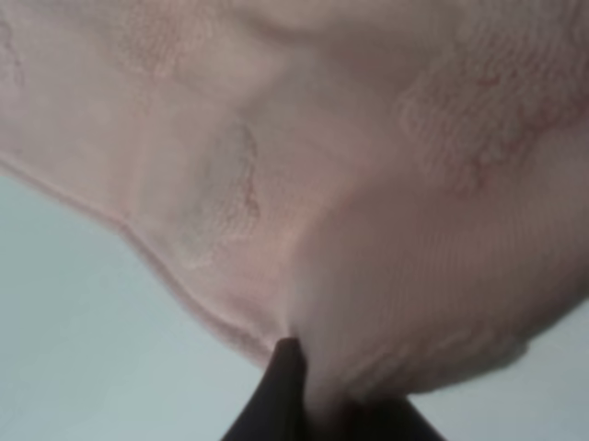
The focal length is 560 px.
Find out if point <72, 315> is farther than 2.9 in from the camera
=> yes
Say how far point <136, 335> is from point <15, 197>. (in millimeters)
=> about 44 mm
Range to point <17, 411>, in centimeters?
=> about 15.2 cm
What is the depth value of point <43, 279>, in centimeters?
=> about 14.2 cm
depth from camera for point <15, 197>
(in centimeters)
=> about 13.5 cm
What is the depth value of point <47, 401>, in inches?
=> about 5.8 in
